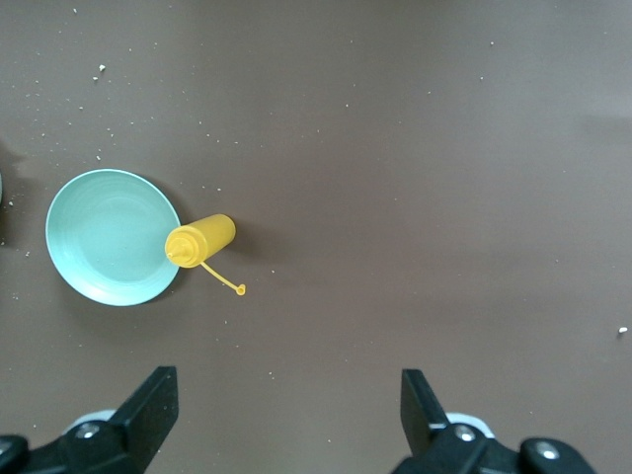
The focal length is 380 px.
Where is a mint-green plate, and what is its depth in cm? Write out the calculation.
Pixel: (111, 221)
Edge pixels: (109, 304), (114, 170)
Size in pixels = sqrt((114 - 109)^2 + (304 - 170)^2) = 134 px
Physical size: about 19.7 cm
Depth = focal length * physical size / size in pixels = 380 * 19.7 / 134 = 55.9 cm
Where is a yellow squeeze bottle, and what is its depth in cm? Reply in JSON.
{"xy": [196, 241], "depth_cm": 40.8}
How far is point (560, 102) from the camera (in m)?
0.522
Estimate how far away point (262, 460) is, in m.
0.631
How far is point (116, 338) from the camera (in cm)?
59.7
